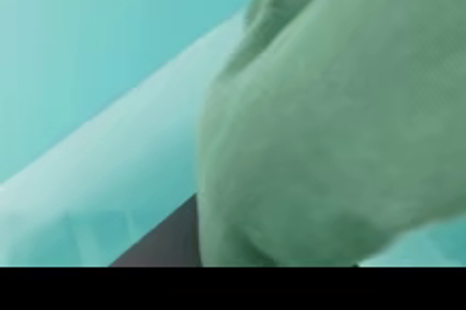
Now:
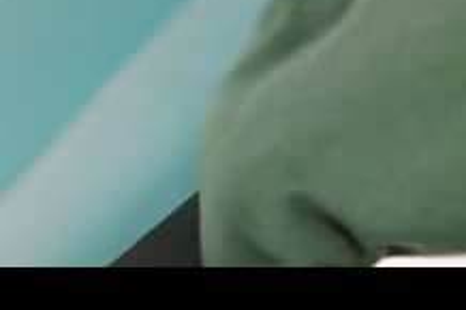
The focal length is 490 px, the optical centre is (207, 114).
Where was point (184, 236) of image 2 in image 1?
on the gripper
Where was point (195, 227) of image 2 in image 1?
on the gripper
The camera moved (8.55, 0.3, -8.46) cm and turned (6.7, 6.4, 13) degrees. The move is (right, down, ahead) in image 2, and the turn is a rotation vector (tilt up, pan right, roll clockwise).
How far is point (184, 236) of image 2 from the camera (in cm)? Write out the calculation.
Match in image 1: it moves with the camera, so can't triangulate
Depth ≈ 11.7 cm
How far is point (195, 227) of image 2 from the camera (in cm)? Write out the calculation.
Match in image 1: it moves with the camera, so can't triangulate
Depth ≈ 12.3 cm
